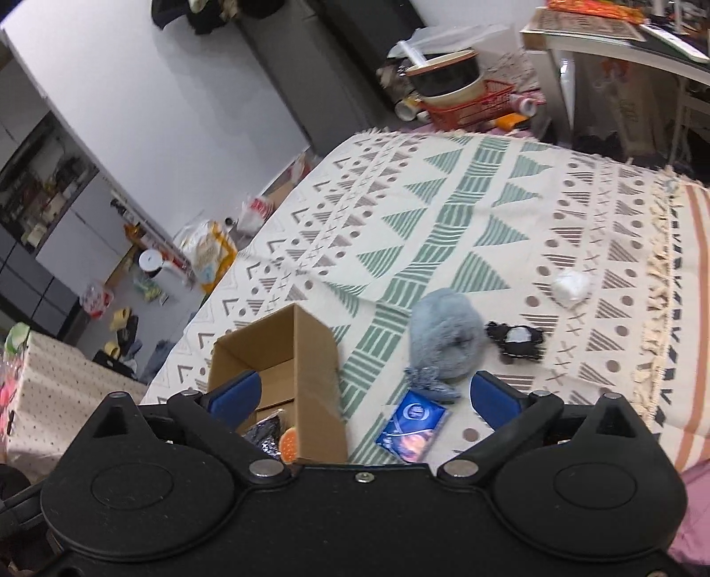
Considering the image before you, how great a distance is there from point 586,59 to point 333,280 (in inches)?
34.47

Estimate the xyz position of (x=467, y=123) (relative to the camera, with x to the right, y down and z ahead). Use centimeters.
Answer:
(21.3, -34.8, 59.7)

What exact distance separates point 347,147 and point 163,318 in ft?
4.313

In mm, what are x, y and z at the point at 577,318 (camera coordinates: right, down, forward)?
(246, 31, 324)

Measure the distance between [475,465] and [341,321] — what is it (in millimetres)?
414

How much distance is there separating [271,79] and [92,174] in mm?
1548

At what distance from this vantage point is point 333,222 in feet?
1.971

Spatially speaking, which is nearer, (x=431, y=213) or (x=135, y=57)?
(x=431, y=213)

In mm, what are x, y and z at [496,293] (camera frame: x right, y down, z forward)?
(160, 1, 381)

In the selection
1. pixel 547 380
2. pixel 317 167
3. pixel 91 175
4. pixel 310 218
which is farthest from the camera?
pixel 91 175

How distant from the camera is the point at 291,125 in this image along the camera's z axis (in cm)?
160.0

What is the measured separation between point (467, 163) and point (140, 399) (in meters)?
1.024

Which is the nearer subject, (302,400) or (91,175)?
(302,400)

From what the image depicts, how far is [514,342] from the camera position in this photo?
0.314 meters

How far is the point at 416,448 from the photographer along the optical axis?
0.992 feet

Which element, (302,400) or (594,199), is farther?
(594,199)

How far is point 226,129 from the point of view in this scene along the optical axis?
1.330 meters

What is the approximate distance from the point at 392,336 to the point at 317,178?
44.9 centimetres

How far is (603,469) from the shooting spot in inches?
1.80

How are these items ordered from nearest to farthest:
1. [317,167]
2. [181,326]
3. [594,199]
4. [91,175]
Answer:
[594,199] < [317,167] < [181,326] < [91,175]

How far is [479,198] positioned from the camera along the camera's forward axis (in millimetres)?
483

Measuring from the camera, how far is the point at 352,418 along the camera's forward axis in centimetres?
37.0

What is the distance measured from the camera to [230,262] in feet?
4.484
